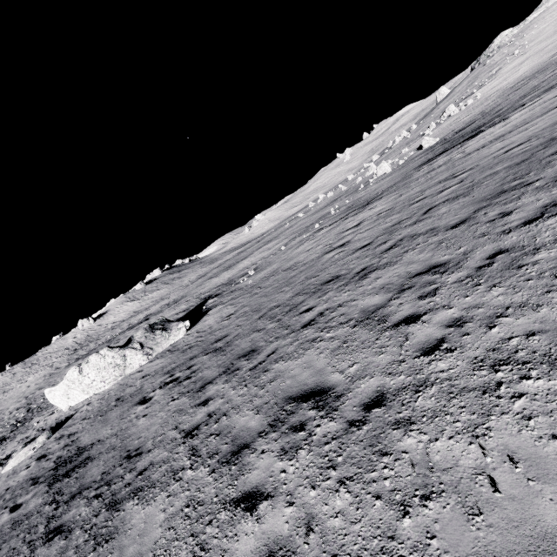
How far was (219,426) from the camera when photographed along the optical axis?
6.29 meters

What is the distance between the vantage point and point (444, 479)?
289cm

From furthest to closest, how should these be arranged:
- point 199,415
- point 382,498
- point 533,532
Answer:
point 199,415
point 382,498
point 533,532

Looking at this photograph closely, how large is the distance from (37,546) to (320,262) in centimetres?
1290

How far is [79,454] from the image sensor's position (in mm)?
9938

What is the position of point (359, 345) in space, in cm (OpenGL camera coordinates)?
(169, -140, -577)

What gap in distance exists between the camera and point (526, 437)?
2.79m

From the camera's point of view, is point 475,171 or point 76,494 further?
point 475,171

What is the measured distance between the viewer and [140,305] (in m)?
71.5

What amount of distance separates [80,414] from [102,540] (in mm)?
12364

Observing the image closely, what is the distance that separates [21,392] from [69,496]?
179 ft

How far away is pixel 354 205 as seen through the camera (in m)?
25.3

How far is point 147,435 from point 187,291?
4053cm

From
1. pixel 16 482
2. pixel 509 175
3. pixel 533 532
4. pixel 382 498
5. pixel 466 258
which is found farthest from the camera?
pixel 16 482

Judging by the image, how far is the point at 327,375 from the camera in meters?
5.55

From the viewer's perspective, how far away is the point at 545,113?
1384 centimetres

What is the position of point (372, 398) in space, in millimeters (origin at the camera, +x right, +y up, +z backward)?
(1483, -1880, -4375)

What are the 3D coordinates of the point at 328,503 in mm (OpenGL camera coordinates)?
(607, -2728, -3377)

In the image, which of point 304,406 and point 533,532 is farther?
point 304,406

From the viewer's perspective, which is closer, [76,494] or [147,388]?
[76,494]

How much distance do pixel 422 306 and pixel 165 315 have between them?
3390cm

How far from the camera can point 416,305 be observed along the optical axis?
581 centimetres

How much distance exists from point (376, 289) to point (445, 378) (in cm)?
384
